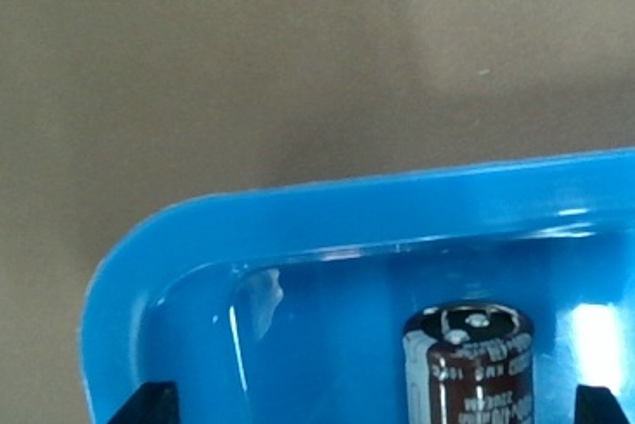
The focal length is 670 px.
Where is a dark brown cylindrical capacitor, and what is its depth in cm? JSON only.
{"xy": [469, 350], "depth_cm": 14.2}
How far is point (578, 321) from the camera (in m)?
0.17
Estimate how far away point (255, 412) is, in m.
0.17
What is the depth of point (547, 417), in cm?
17.4
